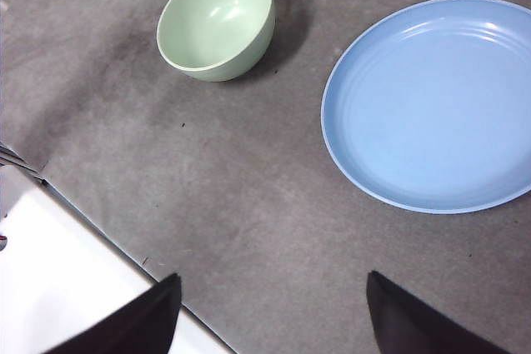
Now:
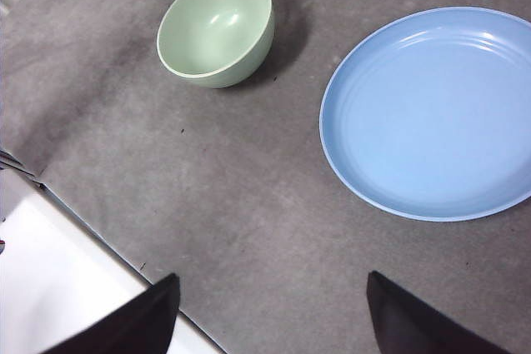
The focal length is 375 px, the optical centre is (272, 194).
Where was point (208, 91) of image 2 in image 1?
[209, 84]
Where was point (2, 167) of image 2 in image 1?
[3, 163]
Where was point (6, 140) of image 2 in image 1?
[6, 136]
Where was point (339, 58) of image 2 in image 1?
[341, 50]
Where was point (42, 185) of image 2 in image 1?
[43, 181]
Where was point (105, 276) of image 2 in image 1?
[107, 271]
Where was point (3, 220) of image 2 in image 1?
[5, 215]
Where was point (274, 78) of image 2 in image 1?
[275, 71]
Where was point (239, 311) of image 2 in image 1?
[241, 305]
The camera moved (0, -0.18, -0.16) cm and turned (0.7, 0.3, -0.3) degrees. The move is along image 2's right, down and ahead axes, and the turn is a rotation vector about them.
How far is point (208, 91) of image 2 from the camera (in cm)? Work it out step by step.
In image 1: (209, 84)
Lens distortion: small
Corrected for the turn = (209, 84) rotated by (-0.7, -0.3, 0.3) degrees = (208, 89)
Shift in y = 89 - 91 = -2 px, too small to triangulate
Depth ~ 44.6 cm
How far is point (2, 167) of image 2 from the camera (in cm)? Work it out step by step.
In image 1: (3, 163)
Lens distortion: small
Corrected for the turn = (3, 163) rotated by (-0.7, -0.3, 0.3) degrees = (0, 166)
Shift in x = 0 - 2 = -2 px, too small to triangulate
Depth ~ 52.9 cm
